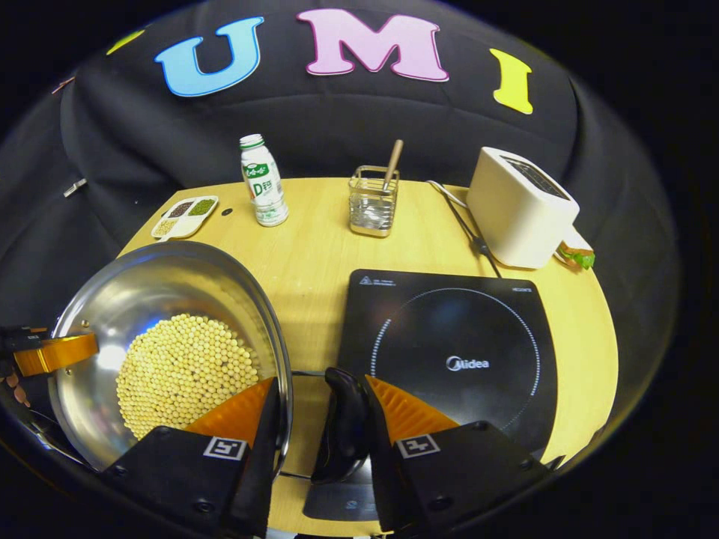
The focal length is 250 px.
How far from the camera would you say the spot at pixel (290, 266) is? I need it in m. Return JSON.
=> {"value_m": 0.386}
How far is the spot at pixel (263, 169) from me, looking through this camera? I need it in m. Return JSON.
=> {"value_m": 0.356}
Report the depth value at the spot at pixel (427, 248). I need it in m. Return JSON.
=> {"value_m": 0.417}
